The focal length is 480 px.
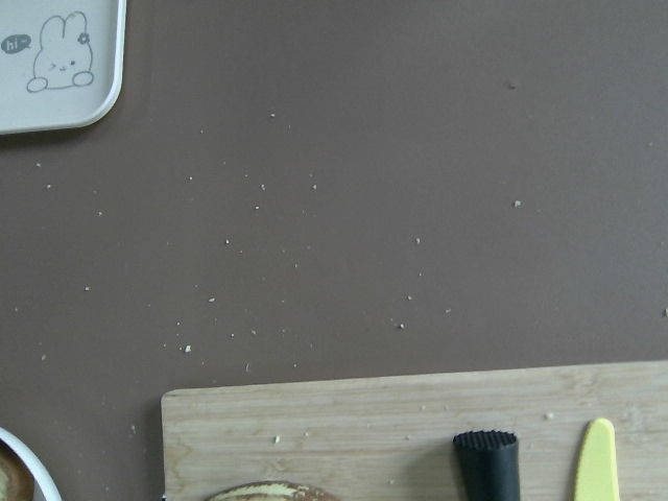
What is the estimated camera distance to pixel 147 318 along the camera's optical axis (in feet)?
1.093

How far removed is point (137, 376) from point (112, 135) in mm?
176

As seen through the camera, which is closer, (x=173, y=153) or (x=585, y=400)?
(x=585, y=400)

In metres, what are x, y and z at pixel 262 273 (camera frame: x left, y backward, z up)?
(0.048, -0.319, -0.017)

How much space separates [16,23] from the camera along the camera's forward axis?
15.24 inches

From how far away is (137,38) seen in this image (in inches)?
14.26

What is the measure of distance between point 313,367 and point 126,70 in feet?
0.850

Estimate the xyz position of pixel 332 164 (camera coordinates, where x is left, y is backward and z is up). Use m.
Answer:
(0.002, -0.318, 0.056)

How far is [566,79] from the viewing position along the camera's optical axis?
0.963 feet

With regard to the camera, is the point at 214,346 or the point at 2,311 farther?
the point at 2,311

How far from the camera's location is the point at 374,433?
27.7 cm

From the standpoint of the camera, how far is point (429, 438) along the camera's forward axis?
0.271 m

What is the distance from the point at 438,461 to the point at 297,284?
134mm

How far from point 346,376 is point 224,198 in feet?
0.472

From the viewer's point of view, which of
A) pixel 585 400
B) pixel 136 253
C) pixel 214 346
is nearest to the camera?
pixel 585 400

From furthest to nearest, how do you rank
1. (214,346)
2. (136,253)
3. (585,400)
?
(136,253)
(214,346)
(585,400)

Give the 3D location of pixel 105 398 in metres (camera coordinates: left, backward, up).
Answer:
(0.158, -0.332, -0.103)

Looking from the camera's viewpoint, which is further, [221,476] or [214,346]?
[214,346]

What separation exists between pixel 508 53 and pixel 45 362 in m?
0.380

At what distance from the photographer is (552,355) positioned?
0.905ft

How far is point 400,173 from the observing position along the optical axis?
1.010ft

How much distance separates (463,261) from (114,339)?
0.797ft

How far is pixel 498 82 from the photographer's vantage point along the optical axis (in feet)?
0.990
